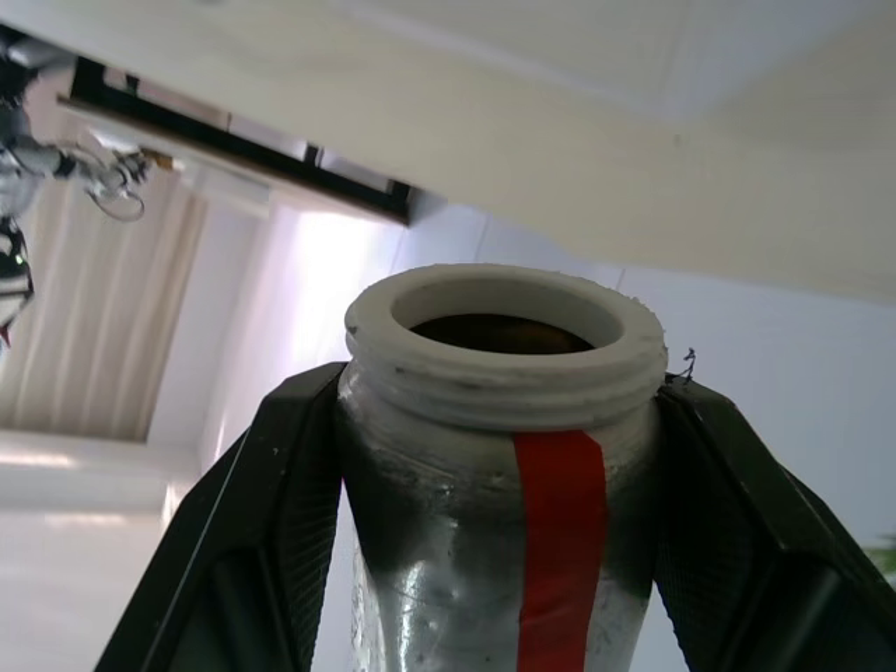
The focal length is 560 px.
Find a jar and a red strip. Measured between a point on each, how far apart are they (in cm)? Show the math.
Jar: pixel (499, 423), depth ~ 6.4 cm
Red strip: pixel (562, 465), depth ~ 6.4 cm
Difference across the image ~ 0.9 cm
Depth difference = 6.4 - 6.4 = 0.0 cm
Total distance = sqrt(difference across the image**2 + depth difference**2) = sqrt(0.9**2 + 0.0**2) = 0.9 cm
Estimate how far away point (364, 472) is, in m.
0.07
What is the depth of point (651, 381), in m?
0.07
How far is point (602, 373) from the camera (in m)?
0.06
